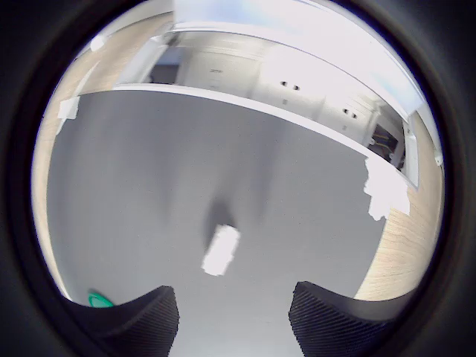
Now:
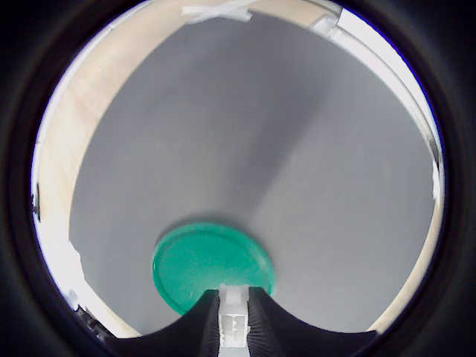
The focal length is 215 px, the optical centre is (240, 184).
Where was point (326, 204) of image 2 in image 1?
[128, 289]
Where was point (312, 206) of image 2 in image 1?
[122, 290]
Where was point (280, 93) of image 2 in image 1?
[83, 213]
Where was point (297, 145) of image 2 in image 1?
[99, 252]
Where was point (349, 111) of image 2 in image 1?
[120, 209]
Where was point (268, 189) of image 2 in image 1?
[101, 279]
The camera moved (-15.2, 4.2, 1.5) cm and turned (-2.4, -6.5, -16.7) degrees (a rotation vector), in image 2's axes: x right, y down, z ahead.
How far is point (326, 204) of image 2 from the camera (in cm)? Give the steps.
Same point in image 1: (128, 289)
Lens distortion: too large to triangulate
Depth by eye: about 12.1 cm
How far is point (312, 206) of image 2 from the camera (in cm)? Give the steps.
Same point in image 1: (122, 290)
Lens distortion: too large to triangulate
Depth by eye: about 12.1 cm
